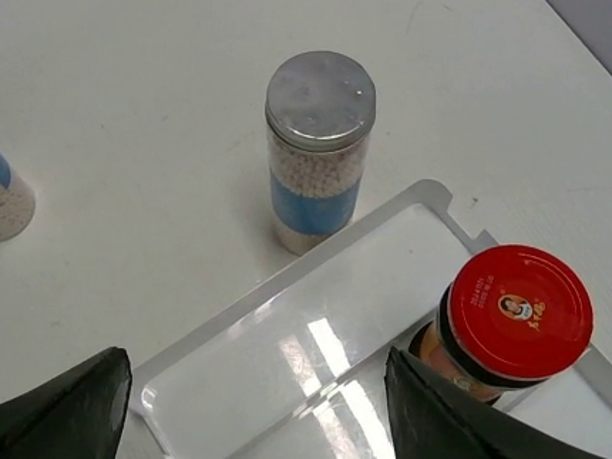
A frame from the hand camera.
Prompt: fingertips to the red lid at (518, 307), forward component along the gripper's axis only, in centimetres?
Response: 8.0

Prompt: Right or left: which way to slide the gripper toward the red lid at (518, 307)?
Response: right

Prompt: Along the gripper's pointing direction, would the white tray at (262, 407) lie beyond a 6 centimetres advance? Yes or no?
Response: yes

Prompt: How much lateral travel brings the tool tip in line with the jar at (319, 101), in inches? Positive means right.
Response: 1.0

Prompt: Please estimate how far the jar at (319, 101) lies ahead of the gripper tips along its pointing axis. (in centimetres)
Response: 18.0

